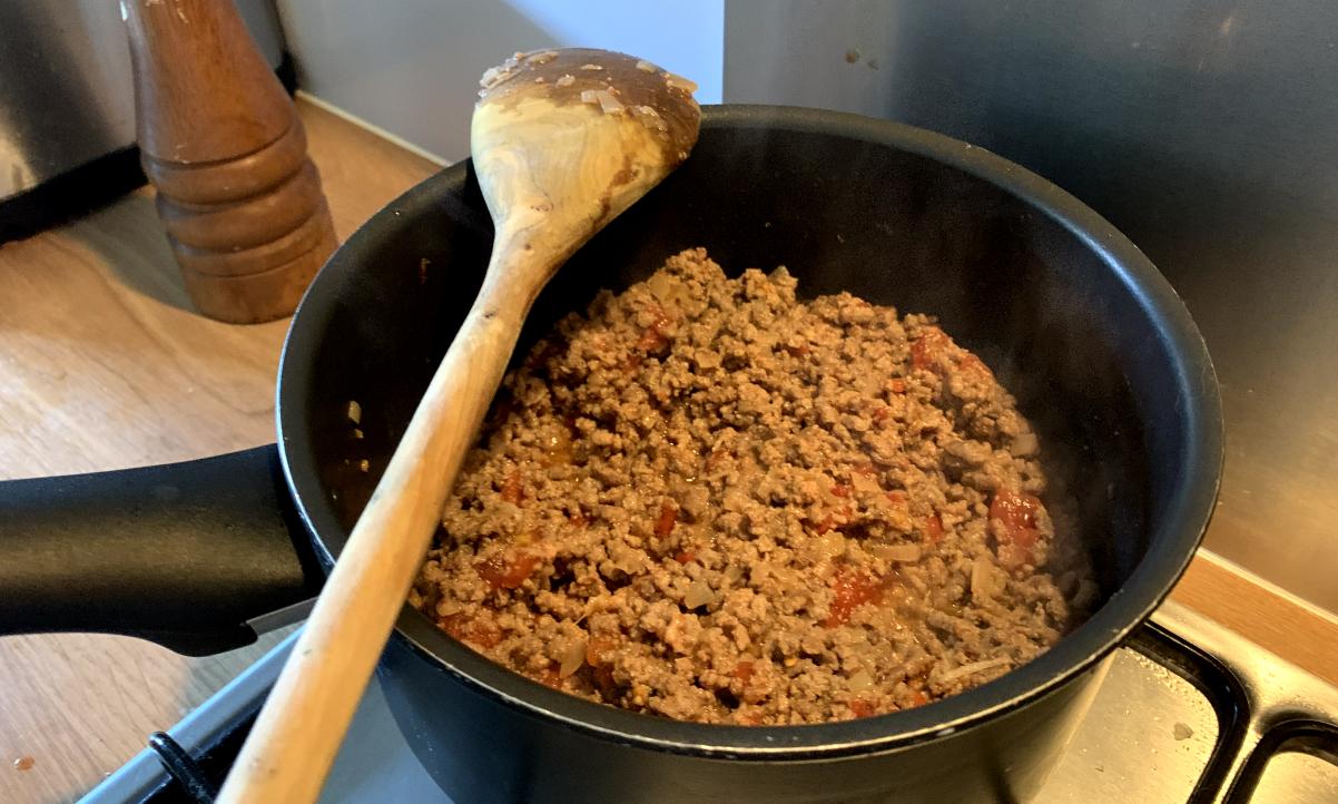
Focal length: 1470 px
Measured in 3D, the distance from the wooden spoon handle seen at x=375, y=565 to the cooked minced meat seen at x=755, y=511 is 14.2 centimetres.
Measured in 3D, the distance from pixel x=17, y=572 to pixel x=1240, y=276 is 33.5 centimetres.
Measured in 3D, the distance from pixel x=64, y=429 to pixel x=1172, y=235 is 39.2 centimetres.
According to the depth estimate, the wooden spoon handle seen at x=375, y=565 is 29.5 centimetres from the camera.
